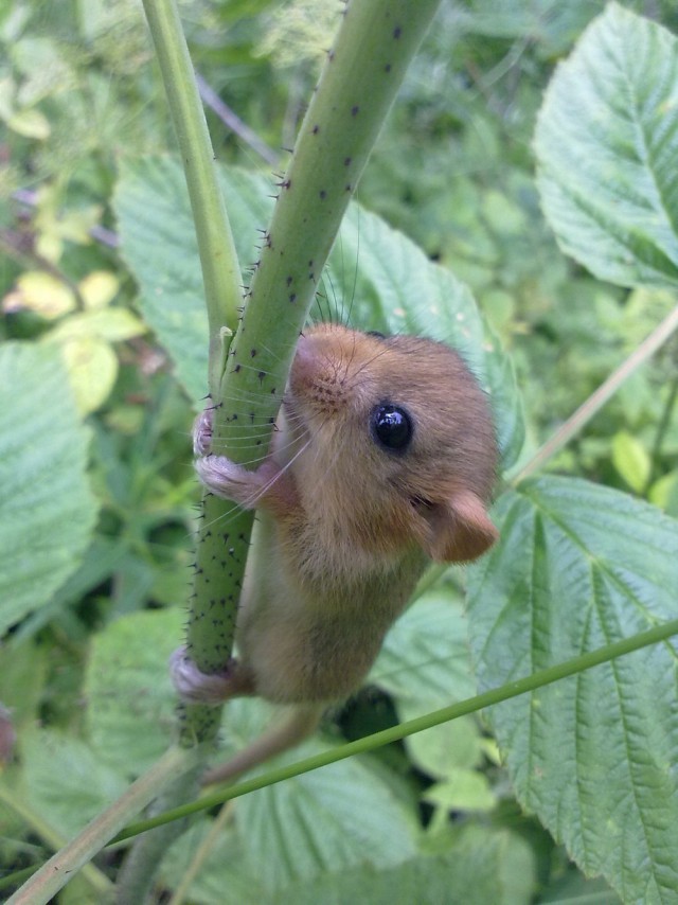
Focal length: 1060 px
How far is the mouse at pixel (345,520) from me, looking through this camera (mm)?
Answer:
105 millimeters
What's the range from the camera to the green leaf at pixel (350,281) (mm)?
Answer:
124 millimeters
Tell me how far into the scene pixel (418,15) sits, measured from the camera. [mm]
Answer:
68 millimeters
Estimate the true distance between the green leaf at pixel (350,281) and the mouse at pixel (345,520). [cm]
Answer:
3.3 centimeters
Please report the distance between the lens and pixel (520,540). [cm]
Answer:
11.0 centimeters
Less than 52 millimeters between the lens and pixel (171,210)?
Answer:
no
